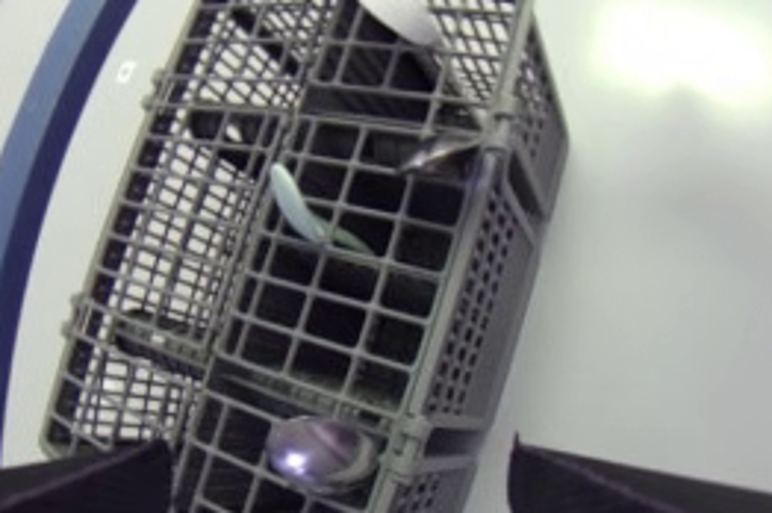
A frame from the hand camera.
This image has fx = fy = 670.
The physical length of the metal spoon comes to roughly 32 mm.
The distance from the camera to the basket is 217 mm.
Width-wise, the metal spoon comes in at 23 mm.
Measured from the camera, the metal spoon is 186 mm away.
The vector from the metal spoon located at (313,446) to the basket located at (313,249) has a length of 66 mm.
